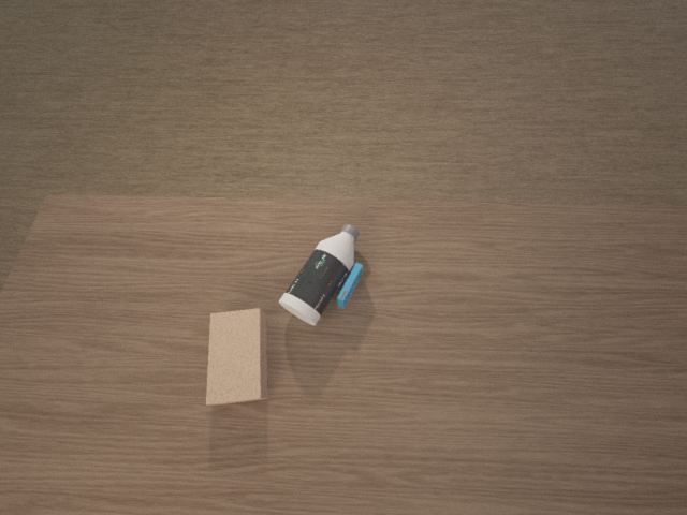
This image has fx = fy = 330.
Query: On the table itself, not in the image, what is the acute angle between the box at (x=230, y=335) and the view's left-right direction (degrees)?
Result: 84 degrees
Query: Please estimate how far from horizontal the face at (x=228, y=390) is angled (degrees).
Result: 0 degrees
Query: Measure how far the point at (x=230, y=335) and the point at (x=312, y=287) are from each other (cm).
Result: 13.9 cm
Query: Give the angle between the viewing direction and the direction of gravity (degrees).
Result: 24 degrees
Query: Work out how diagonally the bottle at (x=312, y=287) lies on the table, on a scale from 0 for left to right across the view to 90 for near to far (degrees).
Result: 59 degrees
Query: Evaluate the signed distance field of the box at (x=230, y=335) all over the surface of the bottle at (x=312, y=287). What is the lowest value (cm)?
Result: 2.9 cm
